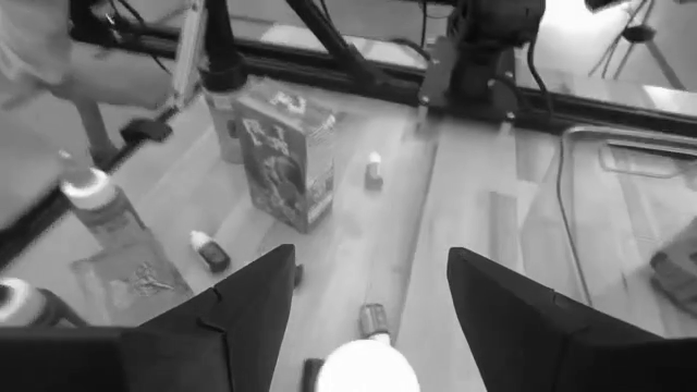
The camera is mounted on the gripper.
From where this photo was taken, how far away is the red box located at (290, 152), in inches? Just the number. 10.8
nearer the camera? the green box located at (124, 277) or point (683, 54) green box located at (124, 277)
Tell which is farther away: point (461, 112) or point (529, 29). point (461, 112)
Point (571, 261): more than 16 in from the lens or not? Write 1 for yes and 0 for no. 0
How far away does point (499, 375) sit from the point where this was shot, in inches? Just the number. 3.1
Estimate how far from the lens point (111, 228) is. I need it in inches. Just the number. 10.2
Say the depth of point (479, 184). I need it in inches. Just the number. 15.3
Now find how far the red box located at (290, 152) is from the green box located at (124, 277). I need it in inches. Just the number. 5.7
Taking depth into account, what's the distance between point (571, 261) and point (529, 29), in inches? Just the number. 10.0
